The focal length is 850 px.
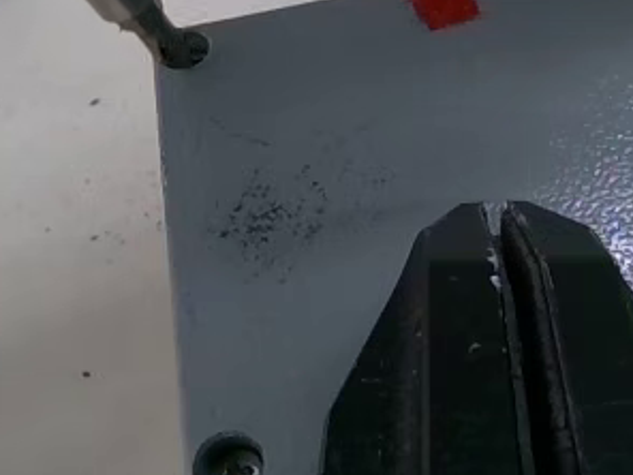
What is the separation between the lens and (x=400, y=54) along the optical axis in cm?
12.0

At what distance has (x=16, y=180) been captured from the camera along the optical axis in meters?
0.192

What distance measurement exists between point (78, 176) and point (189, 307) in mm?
95

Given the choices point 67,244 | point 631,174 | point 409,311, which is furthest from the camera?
point 67,244

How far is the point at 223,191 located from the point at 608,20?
61mm

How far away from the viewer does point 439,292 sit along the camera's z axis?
0.078 metres

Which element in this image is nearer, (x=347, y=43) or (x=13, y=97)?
(x=347, y=43)

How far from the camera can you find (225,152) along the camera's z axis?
0.116 metres

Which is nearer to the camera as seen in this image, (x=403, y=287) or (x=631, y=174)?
(x=403, y=287)

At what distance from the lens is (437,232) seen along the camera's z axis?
0.091m

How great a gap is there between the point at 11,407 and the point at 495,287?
0.117 metres

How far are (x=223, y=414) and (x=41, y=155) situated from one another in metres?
0.115

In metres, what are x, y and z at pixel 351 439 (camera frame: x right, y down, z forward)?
(0.003, 0.015, 0.066)

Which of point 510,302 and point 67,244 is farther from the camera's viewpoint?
point 67,244

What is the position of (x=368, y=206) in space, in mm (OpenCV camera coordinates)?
(7, -4, 109)

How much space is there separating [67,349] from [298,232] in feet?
0.261

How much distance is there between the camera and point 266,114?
0.118 metres

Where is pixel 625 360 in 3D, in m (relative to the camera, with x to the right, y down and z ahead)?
(0.025, 0.010, 0.067)

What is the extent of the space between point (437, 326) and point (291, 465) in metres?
0.030

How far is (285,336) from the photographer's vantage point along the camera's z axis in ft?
0.334

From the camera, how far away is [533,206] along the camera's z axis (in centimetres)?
9.5

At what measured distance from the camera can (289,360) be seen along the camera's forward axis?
100mm

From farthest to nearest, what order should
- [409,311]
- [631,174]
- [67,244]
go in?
[67,244]
[631,174]
[409,311]
